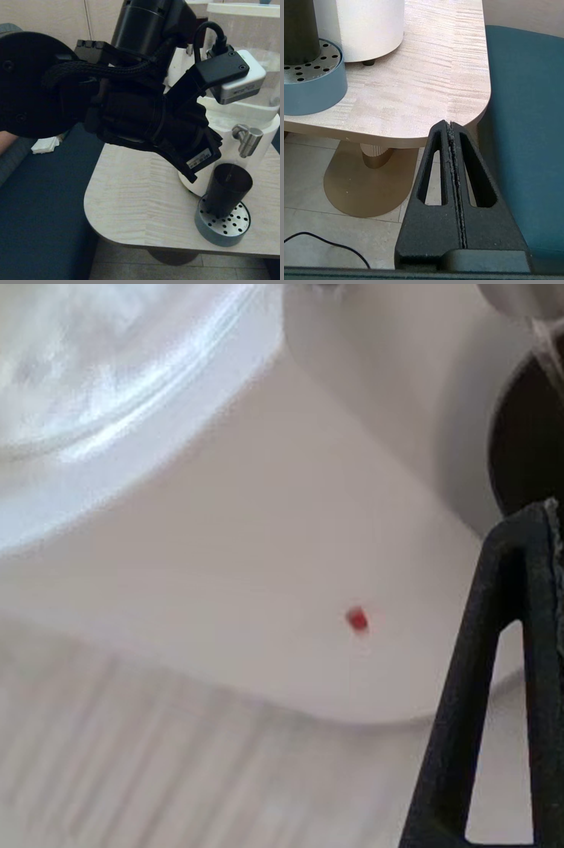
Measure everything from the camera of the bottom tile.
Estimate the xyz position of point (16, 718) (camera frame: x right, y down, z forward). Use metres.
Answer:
(-0.131, 0.078, 0.528)

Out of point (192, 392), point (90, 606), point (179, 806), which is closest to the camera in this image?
point (192, 392)

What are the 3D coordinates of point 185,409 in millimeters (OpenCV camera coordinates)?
(-18, -30, 201)

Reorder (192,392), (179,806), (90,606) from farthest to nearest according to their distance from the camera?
(179,806), (90,606), (192,392)

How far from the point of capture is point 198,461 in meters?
0.208

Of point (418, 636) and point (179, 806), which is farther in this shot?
point (179, 806)

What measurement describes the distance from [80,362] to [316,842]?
0.888ft

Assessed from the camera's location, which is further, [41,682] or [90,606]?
[41,682]

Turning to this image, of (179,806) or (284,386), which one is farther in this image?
(179,806)

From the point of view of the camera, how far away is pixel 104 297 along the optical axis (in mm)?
203

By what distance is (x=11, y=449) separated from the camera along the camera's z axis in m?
0.216

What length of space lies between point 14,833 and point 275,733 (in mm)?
149

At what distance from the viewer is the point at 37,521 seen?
212 millimetres

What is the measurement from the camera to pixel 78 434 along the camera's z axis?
0.692 ft

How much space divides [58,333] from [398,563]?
111 millimetres

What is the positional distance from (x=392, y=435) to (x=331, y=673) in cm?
11.0

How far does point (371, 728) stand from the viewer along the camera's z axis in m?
0.422

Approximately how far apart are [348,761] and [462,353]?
21.7 cm

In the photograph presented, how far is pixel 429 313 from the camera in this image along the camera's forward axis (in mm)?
241

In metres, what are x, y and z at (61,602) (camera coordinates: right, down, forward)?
(-0.051, 0.009, 0.250)

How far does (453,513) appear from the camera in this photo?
0.274 m

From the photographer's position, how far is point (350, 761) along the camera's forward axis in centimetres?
42.3

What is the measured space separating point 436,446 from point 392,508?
2.0 centimetres
